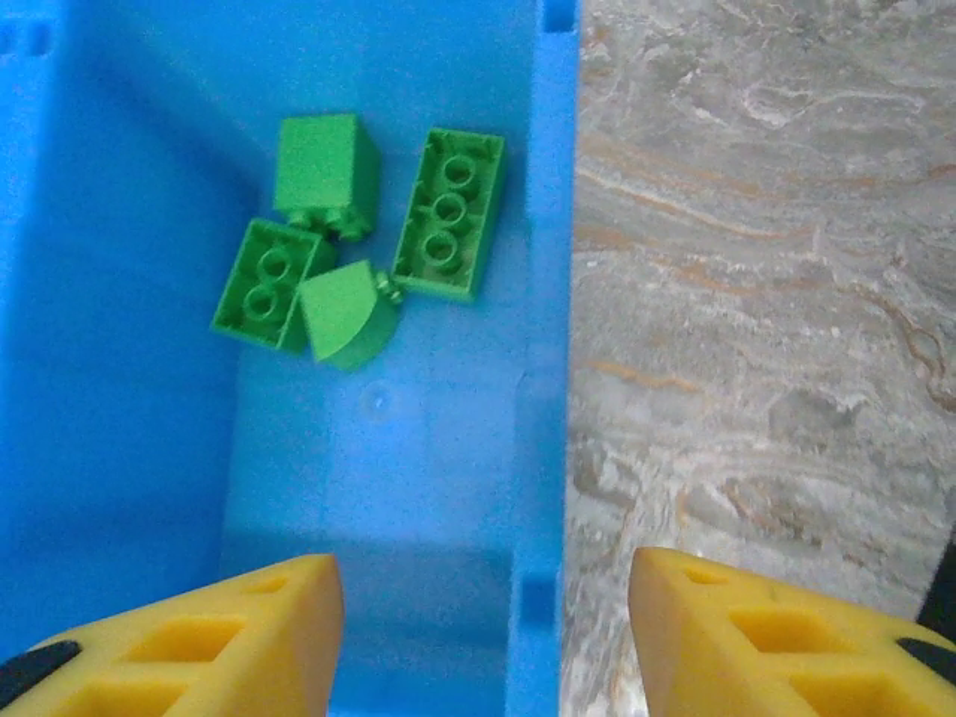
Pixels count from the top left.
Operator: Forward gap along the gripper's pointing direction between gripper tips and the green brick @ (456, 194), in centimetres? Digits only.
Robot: 15.7
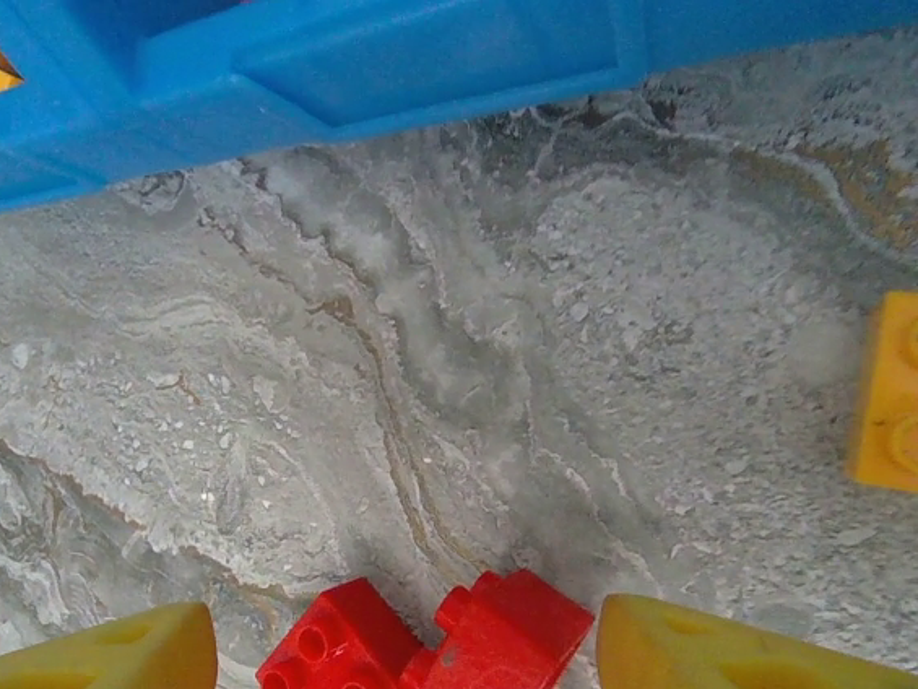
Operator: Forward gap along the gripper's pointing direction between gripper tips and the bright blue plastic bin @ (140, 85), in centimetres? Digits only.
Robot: 8.1
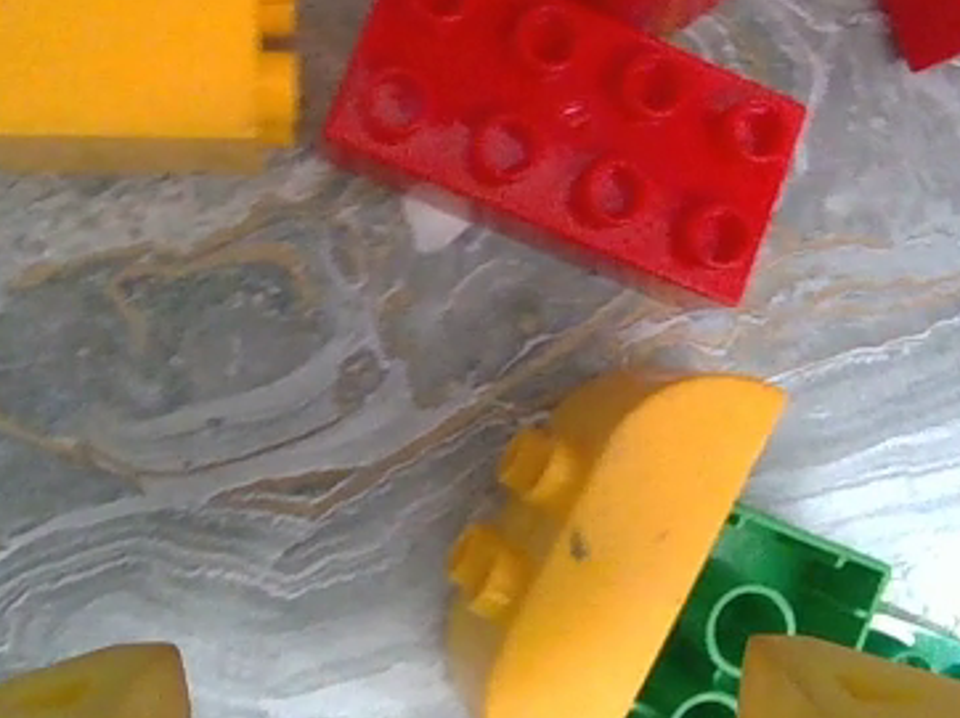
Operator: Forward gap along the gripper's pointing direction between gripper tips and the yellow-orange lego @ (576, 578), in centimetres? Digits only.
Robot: 3.5
